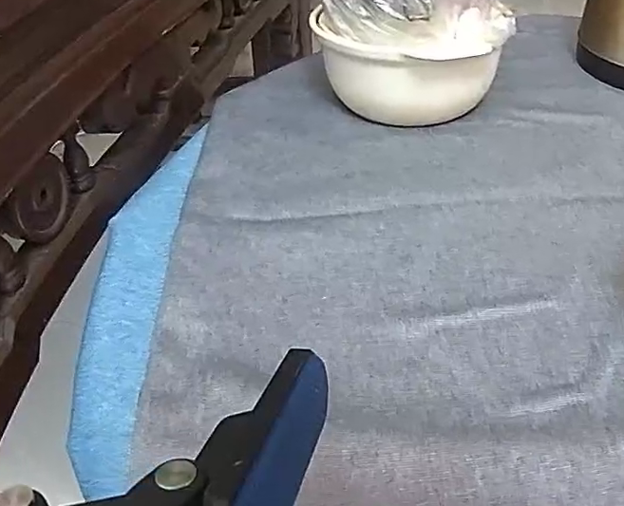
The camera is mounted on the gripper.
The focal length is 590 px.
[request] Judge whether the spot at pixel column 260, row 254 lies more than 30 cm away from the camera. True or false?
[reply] True.
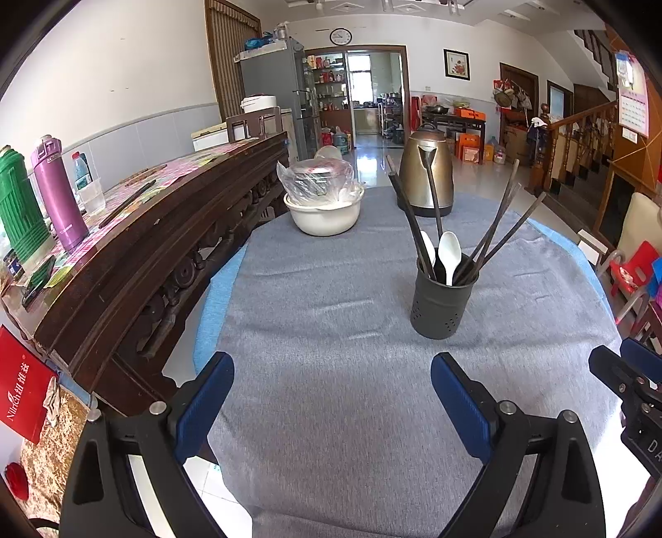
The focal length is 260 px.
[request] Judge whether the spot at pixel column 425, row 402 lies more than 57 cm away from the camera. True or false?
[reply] False.
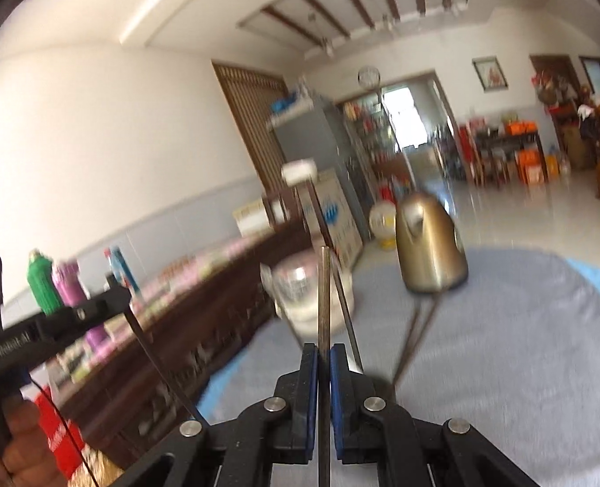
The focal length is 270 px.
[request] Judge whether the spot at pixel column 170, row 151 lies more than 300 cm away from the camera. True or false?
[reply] False.
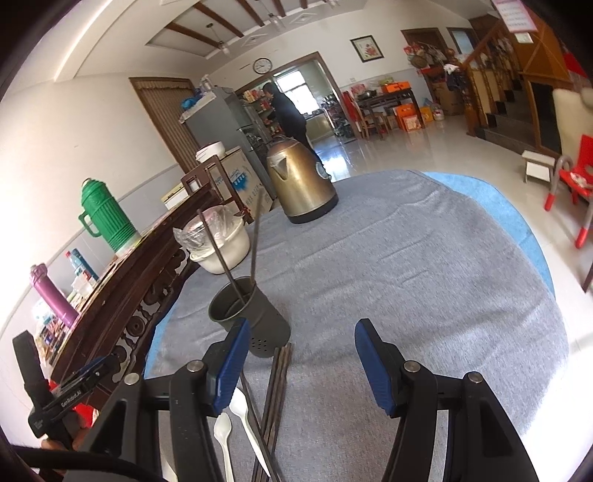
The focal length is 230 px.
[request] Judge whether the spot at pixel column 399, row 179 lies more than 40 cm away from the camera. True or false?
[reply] True.
